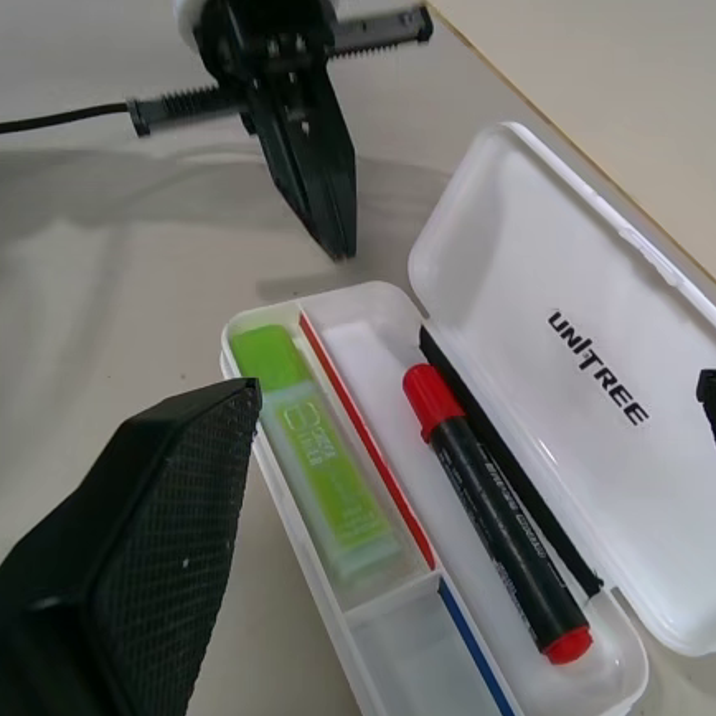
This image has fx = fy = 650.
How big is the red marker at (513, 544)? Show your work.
Actual size: about 12.2 cm
Edges: (417, 367), (575, 658)
Apparent size = sqrt((575 - 417)^2 + (658 - 367)^2) = 331 px
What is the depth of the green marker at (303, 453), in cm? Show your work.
Actual size: about 2.4 cm
Edges: (281, 464), (341, 436)
Apparent size = sqrt((341 - 281)^2 + (464 - 436)^2) = 66 px
Distance = focal length * actual size / apparent size = 650 * 2.4 / 66 = 23.6 cm
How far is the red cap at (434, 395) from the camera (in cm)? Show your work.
Actual size: about 1.6 cm
Edges: (414, 408), (447, 387)
Apparent size = sqrt((447 - 414)^2 + (408 - 387)^2) = 39 px
Distance = focal length * actual size / apparent size = 650 * 1.6 / 39 = 26.7 cm
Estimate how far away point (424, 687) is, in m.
0.202
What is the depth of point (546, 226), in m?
0.248
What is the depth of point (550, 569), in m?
0.217
